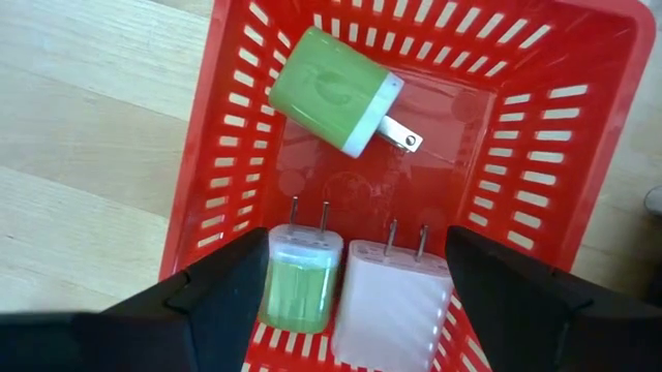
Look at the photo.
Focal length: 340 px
Input: Is the point at (469, 305) more in the foreground than the white adapter seen at (393, 301)? Answer in JSON.
Output: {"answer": true}
Input: the depth at the red bin seen at (621, 62)? (in m) Answer in JSON.
Output: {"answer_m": 0.085}
Input: What distance separates the point at (46, 141) from the camera? (in m) Answer in JSON.
Output: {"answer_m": 0.158}
